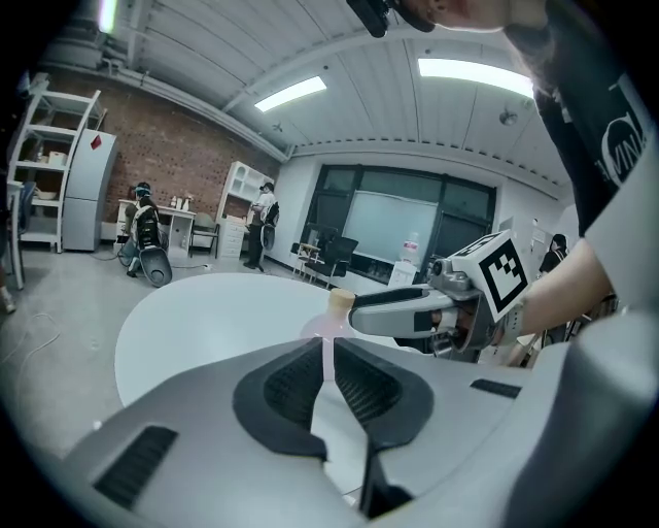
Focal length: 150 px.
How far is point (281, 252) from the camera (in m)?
3.378
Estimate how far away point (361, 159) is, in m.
2.659
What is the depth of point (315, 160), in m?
3.035
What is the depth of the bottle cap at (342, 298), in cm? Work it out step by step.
True span ≈ 2.6 cm
Endpoints: (329, 296), (353, 301)
Span in the image = √((353 − 329)² + (301 − 296)²) = 25 px
Distance from the camera = focal length × true span / span in the image = 150 × 2.6 / 25 = 15.6 cm
